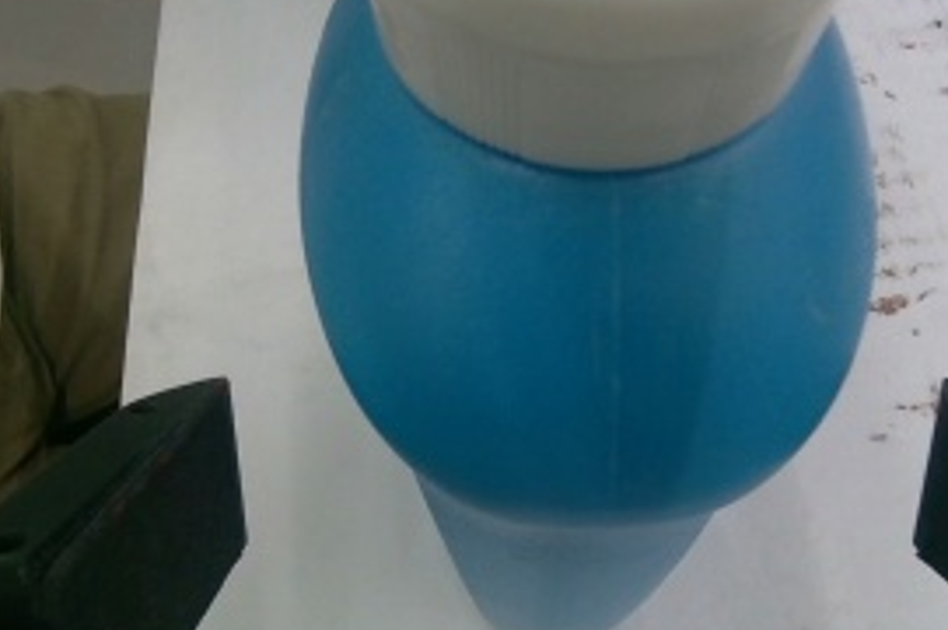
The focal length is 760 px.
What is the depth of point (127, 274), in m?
0.387
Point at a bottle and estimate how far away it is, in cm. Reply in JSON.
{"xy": [585, 183], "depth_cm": 5.1}
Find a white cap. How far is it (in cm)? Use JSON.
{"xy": [603, 57], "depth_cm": 4.1}
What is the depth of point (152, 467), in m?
0.074
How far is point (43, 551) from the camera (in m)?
0.060
